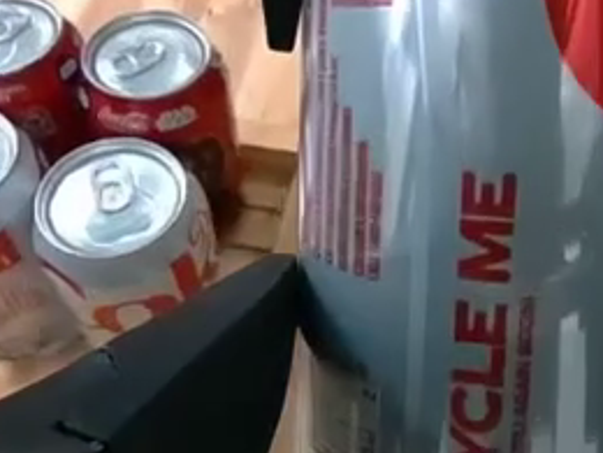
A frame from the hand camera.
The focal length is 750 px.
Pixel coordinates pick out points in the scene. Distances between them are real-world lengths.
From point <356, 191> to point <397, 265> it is 1 centimetre.
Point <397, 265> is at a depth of 9 centimetres.
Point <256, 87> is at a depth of 50 centimetres.
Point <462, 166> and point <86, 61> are 28 centimetres apart.
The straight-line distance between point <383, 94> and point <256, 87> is 42 centimetres.
